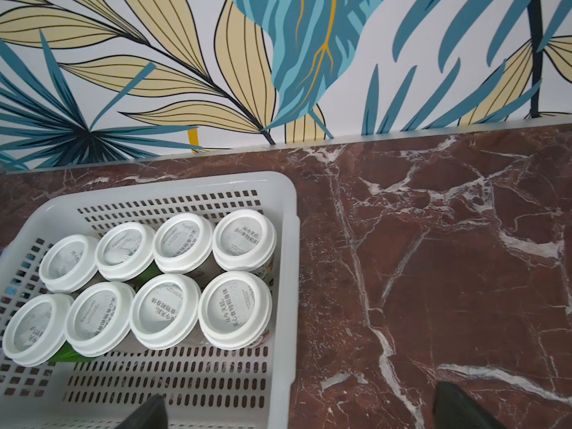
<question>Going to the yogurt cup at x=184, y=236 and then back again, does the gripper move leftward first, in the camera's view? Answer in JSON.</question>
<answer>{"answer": "yes"}</answer>
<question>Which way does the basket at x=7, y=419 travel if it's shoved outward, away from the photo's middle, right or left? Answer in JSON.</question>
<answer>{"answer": "left"}</answer>
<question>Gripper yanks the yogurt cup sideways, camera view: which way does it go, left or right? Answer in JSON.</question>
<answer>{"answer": "right"}</answer>
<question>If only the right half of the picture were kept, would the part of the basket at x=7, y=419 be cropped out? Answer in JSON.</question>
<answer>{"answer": "yes"}</answer>
